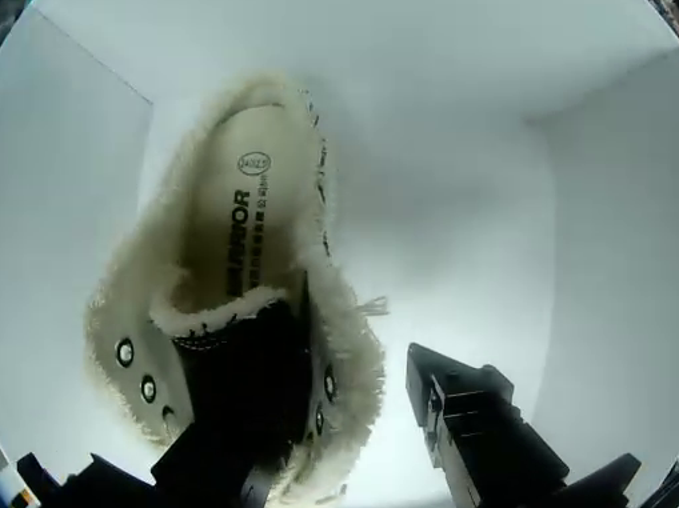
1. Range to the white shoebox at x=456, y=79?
about 0.136 m
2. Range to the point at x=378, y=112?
about 0.149 m
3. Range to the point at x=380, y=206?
about 0.152 m
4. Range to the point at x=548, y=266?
about 0.158 m
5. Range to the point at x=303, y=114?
about 0.111 m
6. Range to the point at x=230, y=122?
about 0.123 m
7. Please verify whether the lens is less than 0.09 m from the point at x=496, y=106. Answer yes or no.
no
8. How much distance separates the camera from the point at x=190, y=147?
about 0.118 m
